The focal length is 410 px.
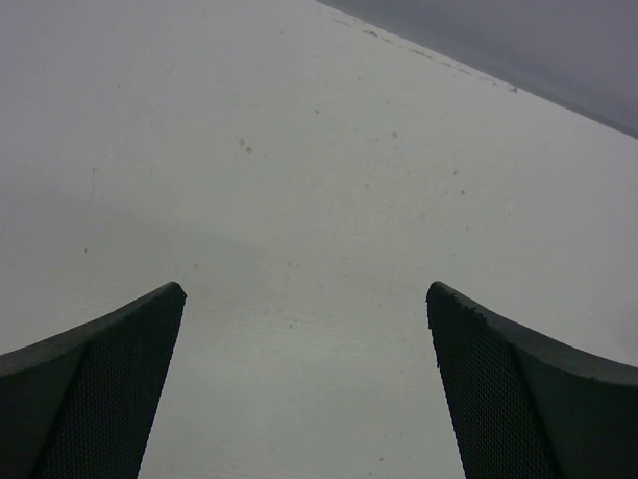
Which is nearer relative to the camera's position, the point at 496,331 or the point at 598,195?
the point at 496,331

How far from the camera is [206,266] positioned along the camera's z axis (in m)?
0.365

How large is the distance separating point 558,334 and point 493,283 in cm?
10.2

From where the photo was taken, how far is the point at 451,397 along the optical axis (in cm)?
12.5

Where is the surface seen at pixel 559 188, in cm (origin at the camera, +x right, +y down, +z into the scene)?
(33.1, -7.0, 55.4)

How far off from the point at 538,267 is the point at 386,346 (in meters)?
0.237

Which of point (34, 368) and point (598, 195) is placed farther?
point (598, 195)

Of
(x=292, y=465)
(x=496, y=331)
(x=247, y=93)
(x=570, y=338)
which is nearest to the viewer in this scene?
(x=496, y=331)

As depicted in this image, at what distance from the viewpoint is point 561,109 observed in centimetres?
61.1

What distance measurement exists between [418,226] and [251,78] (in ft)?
0.806

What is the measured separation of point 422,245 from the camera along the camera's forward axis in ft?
1.474

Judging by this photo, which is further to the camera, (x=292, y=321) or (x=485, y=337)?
(x=292, y=321)

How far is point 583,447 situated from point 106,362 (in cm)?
10.1

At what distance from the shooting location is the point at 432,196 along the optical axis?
47.6 cm

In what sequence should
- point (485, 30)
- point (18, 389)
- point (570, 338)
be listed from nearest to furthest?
point (18, 389), point (570, 338), point (485, 30)

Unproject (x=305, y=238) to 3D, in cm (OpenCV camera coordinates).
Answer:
(-1.3, -0.1, 40.6)

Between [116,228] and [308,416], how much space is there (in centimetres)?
23.4

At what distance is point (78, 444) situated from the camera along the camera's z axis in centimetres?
8.8

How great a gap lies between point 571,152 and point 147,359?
0.648m

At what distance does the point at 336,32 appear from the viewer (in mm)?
509

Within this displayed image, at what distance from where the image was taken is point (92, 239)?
1.120ft

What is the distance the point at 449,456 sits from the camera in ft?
1.251

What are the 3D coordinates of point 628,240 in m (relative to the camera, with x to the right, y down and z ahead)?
(0.439, 0.002, 0.566)
